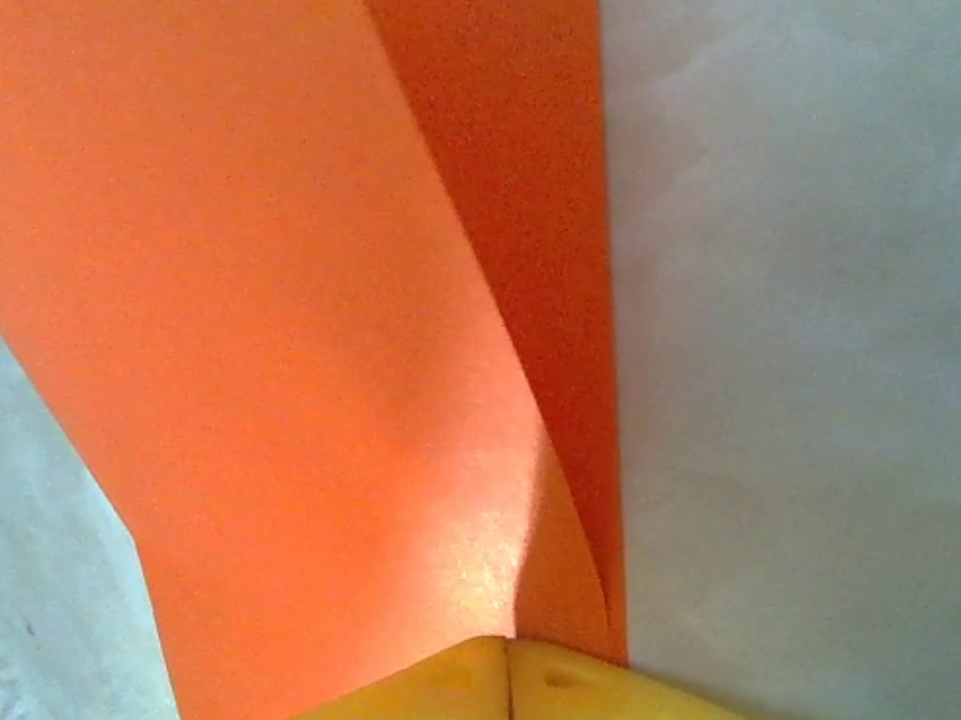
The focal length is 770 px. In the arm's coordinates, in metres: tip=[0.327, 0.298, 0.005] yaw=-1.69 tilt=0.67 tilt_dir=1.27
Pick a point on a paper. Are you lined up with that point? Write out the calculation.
Paper: pixel (271, 300)
Where the gripper would land if it went straight down: (514, 673)
Offset right in the image ≈ -0.036 m
Offset up in the image ≈ 0.043 m
Image right, in the arm's axes = (cos(yaw), sin(yaw)) = (cos(-1.69), sin(-1.69)) = (-0.119, -0.993)
Image up, in the arm's axes = (-sin(yaw), cos(yaw)) = (0.993, -0.119)
Move = offset right × image right + offset up × image up = -0.036 × (-0.119, -0.993) + 0.043 × (0.993, -0.119) = (0.047, 0.031) m
New position = tip + move = (0.327, 0.298) + (0.047, 0.031) = (0.374, 0.329) m
Length of the move = √(0.047² + 0.031²) = 0.056 m
Lined up (within 0.02 m)? 0.056 ≥ 0.02, so no
